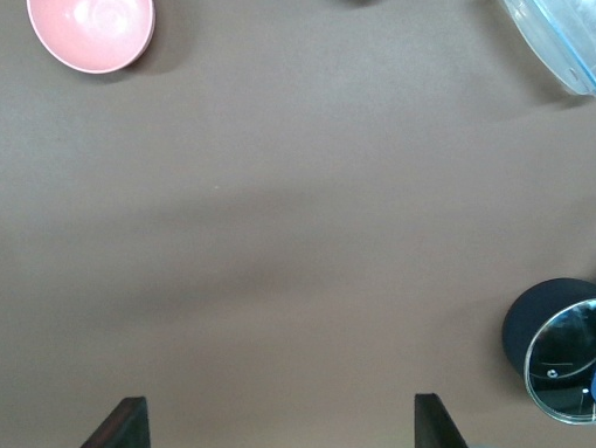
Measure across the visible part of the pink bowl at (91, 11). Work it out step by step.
Real span: about 13.3 cm
Edges: (29, 13), (153, 13)
Apparent span = 153 - 29 = 124 px
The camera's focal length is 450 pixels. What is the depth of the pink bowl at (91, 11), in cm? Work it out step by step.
Distance from the camera = focal length * real span / apparent span = 450 * 13.3 / 124 = 48.3 cm
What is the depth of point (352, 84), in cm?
54.9
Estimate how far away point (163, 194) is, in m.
0.58
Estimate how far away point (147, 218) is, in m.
0.59
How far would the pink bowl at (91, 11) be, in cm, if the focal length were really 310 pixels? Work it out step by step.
Distance from the camera = focal length * real span / apparent span = 310 * 13.3 / 124 = 33.2 cm
